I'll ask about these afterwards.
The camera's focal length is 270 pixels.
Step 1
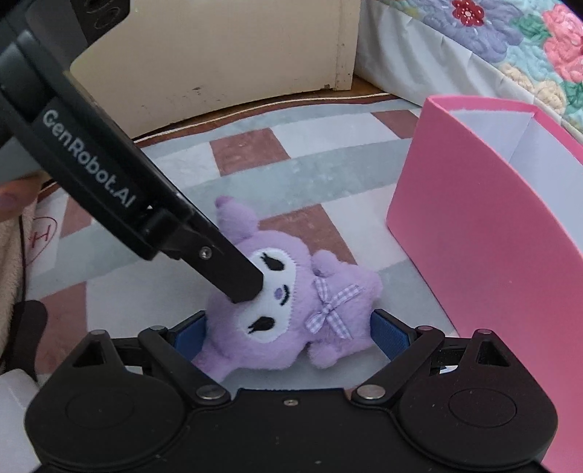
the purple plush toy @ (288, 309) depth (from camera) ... 5.2 inches
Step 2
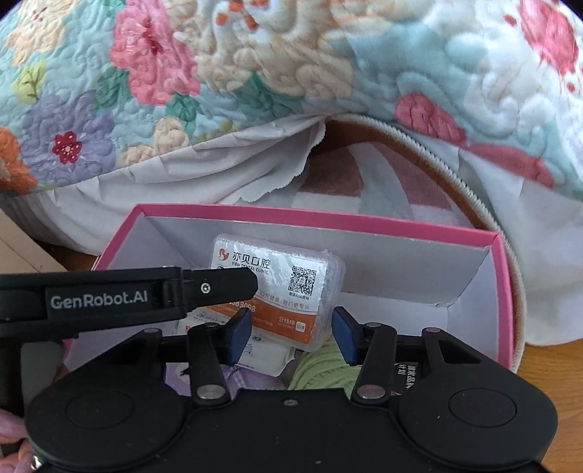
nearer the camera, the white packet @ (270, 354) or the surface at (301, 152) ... the white packet @ (270, 354)
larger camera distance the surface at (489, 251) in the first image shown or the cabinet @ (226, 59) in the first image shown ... the cabinet @ (226, 59) in the first image shown
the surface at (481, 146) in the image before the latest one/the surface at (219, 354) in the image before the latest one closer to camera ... the surface at (481, 146) in the image before the latest one
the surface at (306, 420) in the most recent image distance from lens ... 1.9 inches
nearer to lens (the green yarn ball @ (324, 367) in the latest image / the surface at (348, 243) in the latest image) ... the green yarn ball @ (324, 367) in the latest image
